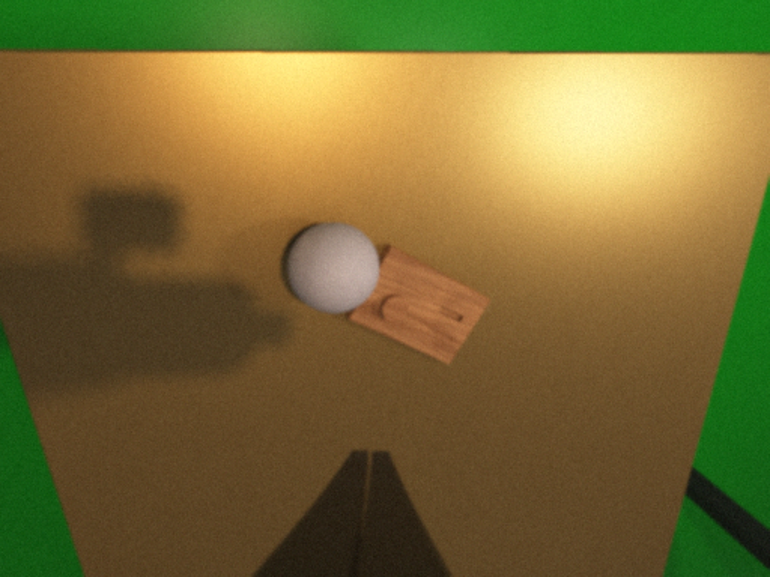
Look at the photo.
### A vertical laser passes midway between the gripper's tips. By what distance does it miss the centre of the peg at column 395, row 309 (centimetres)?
10 cm.

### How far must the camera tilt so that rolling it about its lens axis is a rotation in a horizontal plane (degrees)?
26 deg.

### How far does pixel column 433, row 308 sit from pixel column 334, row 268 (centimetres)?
12 cm.

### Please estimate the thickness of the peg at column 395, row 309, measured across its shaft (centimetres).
2 cm.

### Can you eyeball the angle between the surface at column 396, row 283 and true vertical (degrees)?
90 deg.

